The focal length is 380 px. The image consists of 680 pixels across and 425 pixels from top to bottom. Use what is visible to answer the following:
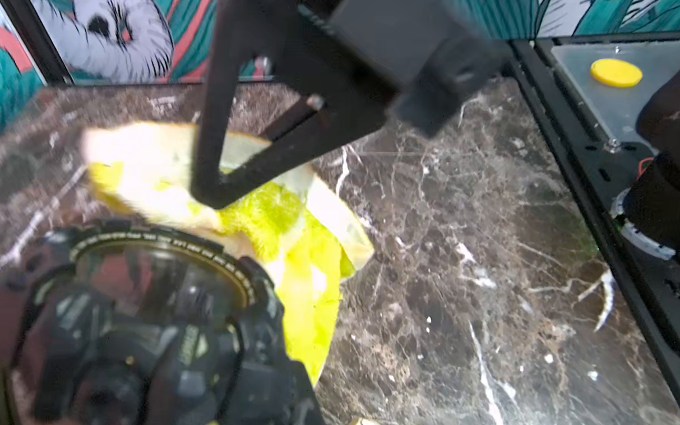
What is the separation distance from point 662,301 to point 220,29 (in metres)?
0.375

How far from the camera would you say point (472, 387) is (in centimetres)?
30.4

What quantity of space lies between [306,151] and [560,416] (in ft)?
0.888

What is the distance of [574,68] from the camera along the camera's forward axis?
0.530 meters

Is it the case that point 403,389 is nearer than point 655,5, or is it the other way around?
point 403,389

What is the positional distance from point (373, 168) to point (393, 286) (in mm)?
134

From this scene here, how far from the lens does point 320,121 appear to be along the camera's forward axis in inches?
4.87

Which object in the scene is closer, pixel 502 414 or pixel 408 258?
pixel 502 414

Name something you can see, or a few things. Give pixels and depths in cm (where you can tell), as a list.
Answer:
- round glass dial (161, 283)
- yellow cloth (271, 221): 15.6 cm

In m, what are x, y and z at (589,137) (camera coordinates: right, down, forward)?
(0.265, -0.081, 0.456)

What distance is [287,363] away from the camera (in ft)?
0.246

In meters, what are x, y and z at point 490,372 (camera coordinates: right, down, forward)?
(0.105, 0.106, 0.311)

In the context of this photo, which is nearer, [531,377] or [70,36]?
[531,377]

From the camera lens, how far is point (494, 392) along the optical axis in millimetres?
303

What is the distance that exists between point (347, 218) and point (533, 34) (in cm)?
52.8

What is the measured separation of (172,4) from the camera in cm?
51.3

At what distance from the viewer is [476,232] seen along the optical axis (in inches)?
15.01

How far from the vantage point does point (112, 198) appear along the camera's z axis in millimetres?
131
